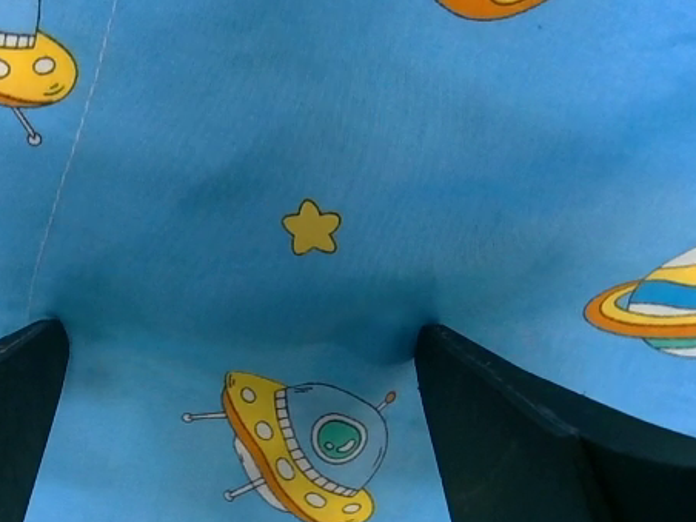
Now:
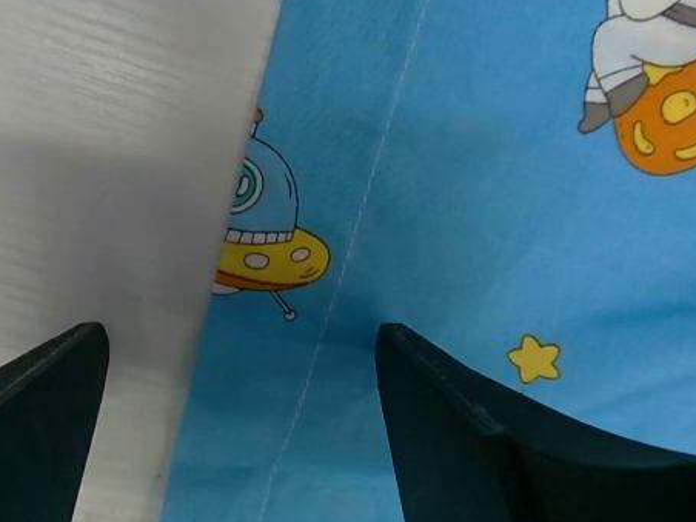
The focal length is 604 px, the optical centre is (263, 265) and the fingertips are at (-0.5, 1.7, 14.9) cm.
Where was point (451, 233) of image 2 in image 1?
[218, 60]
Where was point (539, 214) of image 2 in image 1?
[323, 50]
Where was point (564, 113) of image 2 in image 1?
out of view
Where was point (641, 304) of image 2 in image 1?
[441, 177]
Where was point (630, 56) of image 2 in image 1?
out of view
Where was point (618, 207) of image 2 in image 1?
[418, 53]
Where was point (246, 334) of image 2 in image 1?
out of view
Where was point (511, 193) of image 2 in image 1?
[290, 17]
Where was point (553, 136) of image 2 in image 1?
out of view
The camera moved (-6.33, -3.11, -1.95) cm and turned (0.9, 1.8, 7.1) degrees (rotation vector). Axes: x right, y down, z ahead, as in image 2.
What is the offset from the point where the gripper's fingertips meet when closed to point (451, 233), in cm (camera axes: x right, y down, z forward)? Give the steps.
Match in image 1: (218, 60)
Lens distortion: small
Corrected for the turn = (218, 60) rotated by (-0.9, -1.8, -7.1) degrees = (175, 78)
Disparity in x = 175 - 451 = -276 px
Pixels from centre = 175 - 263 = -88 px
Depth = (focal length · move right - pixels from centre · move ahead) / disparity = (604 · (-6.33) - (-88) · (-1.95)) / (-276) = (-3823.32 - 171.6) / (-276) = -3994.92 / (-276) = 14.5 cm
Right of the camera = (x - centre x) · depth / focal length = (451 - 263) · 14.5 / 604 = 4.5 cm
Down from the camera = (y - centre y) · depth / focal length = (233 - 265) · 14.5 / 604 = -0.8 cm
From the fingertips = (right, down, depth) - fingertips = (4.5, -0.8, 14.5) - (-0.5, 1.7, 14.9) = (5.0, -2.5, -0.4) cm
Between the fingers? no
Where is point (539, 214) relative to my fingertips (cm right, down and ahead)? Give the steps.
Match in image 1: (323, 50)
Lens distortion: small
Corrected for the turn = (323, 50) rotated by (-0.9, -1.8, -7.1) degrees = (277, 56)
Disparity in x = 277 - 539 = -262 px
Pixels from centre = 277 - 263 = 14 px
Depth = (focal length · move right - pixels from centre · move ahead) / disparity = (604 · (-6.33) - 14 · (-1.95)) / (-262) = (-3823.32 - (-27.3)) / (-262) = -3796.02 / (-262) = 14.5 cm
Right of the camera = (x - centre x) · depth / focal length = (539 - 263) · 14.5 / 604 = 6.6 cm
Down from the camera = (y - centre y) · depth / focal length = (214 - 265) · 14.5 / 604 = -1.2 cm
From the fingertips = (right, down, depth) - fingertips = (6.6, -1.2, 14.5) - (-0.5, 1.7, 14.9) = (7.1, -2.9, -0.4) cm
Between the fingers? no
